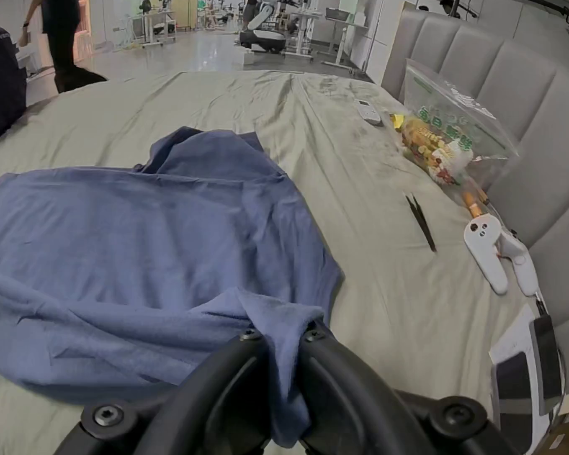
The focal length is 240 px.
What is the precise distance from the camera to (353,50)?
2993mm

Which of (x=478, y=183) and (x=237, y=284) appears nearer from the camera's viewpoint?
(x=237, y=284)

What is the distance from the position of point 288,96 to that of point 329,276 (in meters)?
0.524

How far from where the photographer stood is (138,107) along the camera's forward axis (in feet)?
1.552

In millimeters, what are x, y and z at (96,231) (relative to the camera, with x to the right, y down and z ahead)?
(-244, 7, 247)

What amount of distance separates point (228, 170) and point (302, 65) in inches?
126.20

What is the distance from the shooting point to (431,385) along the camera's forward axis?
18.2 centimetres

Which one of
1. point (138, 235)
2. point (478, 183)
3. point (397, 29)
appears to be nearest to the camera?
point (138, 235)

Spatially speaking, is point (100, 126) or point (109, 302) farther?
point (100, 126)

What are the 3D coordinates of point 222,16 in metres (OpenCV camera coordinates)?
(-1.596, -5.383, 4.364)

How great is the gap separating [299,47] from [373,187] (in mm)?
3769

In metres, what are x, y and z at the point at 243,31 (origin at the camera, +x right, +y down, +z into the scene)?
(-0.633, -2.979, 2.776)

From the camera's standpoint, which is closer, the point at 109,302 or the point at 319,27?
the point at 109,302

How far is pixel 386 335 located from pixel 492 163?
0.309 m

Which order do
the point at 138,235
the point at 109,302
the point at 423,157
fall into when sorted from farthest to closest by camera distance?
1. the point at 423,157
2. the point at 138,235
3. the point at 109,302

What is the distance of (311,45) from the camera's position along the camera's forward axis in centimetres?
381.5

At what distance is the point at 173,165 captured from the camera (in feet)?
1.034

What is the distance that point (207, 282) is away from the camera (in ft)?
0.763

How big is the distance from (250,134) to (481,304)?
0.441 m

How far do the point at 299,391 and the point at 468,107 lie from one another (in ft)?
1.299

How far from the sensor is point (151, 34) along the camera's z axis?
3.556 meters

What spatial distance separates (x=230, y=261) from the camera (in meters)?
0.250

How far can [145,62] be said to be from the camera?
2646 millimetres
